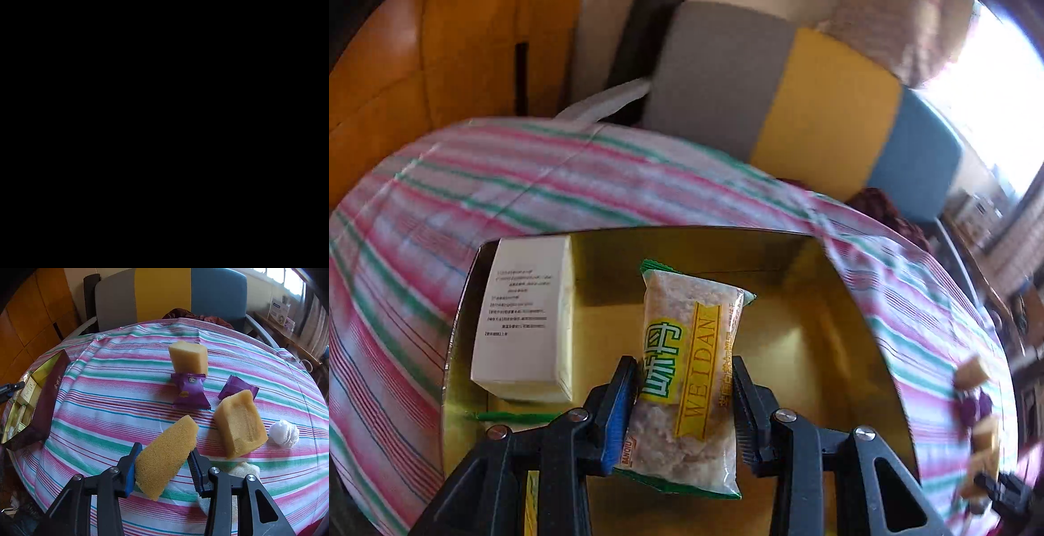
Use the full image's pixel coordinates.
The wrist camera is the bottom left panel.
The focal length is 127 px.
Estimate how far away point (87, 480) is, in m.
0.065
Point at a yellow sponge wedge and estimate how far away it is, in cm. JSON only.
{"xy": [167, 466], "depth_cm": 8.9}
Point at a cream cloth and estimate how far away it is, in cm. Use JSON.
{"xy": [245, 470], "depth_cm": 10.3}
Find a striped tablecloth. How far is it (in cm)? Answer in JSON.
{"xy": [115, 396], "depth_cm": 21.1}
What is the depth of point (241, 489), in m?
0.060
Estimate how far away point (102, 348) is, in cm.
29.0
